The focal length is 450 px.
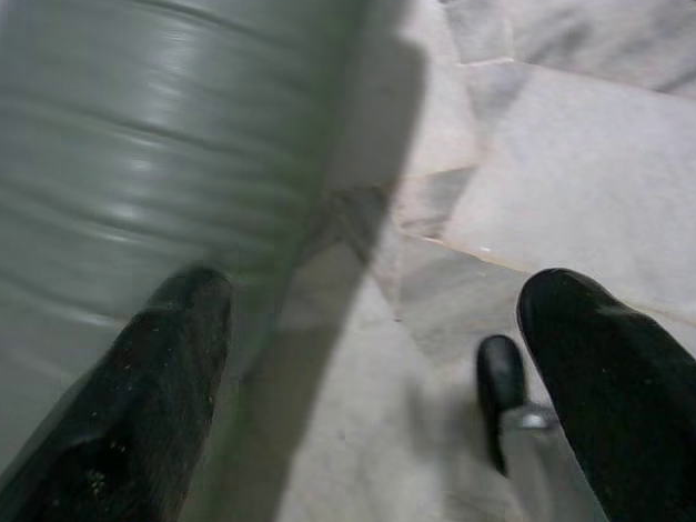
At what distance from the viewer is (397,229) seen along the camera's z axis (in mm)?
705

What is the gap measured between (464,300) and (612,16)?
46.0 cm

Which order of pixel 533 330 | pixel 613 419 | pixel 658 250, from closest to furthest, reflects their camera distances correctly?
pixel 613 419, pixel 533 330, pixel 658 250

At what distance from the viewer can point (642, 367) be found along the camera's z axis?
0.067 meters

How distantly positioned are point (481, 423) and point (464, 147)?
414 millimetres

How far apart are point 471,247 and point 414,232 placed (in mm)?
87

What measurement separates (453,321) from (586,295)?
2.016ft

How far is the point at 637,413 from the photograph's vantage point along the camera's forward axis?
0.216 feet

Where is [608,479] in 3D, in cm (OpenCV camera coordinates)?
(4.2, 3.5, 7.3)

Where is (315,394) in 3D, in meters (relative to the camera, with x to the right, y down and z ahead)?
(-0.052, 0.215, 0.733)

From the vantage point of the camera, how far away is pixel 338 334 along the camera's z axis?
2.375 ft

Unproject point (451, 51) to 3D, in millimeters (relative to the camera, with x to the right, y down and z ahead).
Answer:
(157, -320, 694)

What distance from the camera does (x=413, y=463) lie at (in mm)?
697

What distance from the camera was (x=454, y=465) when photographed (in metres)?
0.683

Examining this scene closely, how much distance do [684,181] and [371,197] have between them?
0.439 metres

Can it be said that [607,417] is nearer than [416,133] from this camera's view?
Yes

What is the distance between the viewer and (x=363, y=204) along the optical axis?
717 mm

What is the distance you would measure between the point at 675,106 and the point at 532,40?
0.218 metres

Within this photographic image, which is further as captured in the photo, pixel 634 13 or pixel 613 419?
pixel 634 13

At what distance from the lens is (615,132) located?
64.8 cm

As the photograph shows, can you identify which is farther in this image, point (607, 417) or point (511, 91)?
point (511, 91)

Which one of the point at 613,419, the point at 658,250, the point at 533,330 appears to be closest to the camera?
the point at 613,419

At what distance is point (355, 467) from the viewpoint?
0.718 meters
